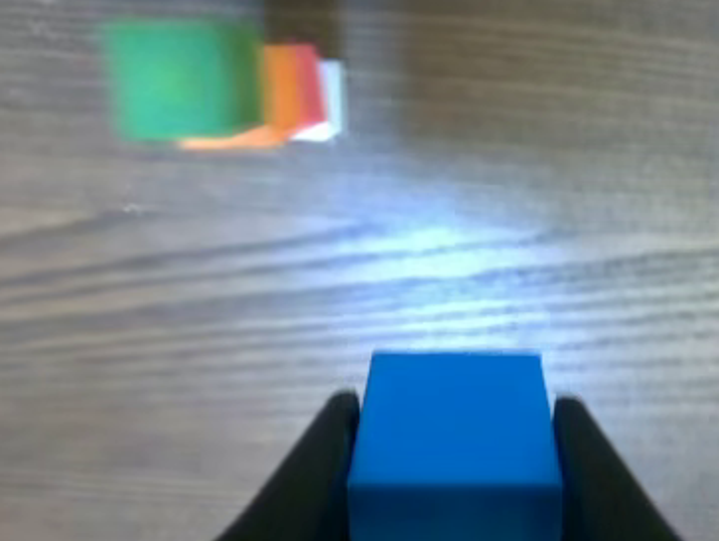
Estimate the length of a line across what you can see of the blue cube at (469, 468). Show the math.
True span ≈ 2.6 cm
Edge pixels: (350, 468), (559, 468)
Span in the image = 559 - 350 = 209 px
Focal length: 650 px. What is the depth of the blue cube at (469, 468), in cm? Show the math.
Distance = focal length · true span / span in the image = 650 · 2.6 / 209 = 8.1 cm
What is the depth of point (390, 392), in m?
0.09
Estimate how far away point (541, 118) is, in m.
0.24
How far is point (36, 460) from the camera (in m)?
0.29
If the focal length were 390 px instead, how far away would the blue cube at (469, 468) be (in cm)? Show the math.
Distance = focal length · true span / span in the image = 390 · 2.6 / 209 = 4.9 cm
